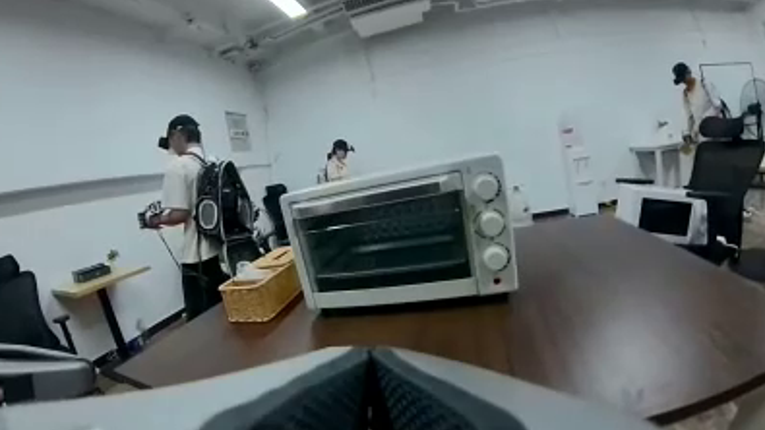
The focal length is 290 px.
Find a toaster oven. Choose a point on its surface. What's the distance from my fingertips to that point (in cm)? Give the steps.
Where the fingertips would meet: pixel (354, 342), depth ≈ 10.7 cm
Toaster oven: pixel (399, 231), depth ≈ 53.7 cm
Ahead = object depth − fingertip depth = 53.7 − 10.7 = 43.0 cm
Right of the fingertips ≈ 5.8 cm
Down from the fingertips ≈ -0.5 cm
Total distance = √(ahead² + right² + down²) = √(43.0² + 5.8² + (-0.5)²) = 43.4 cm
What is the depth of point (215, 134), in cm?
333.8
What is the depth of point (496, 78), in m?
3.42
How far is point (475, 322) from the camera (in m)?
0.46
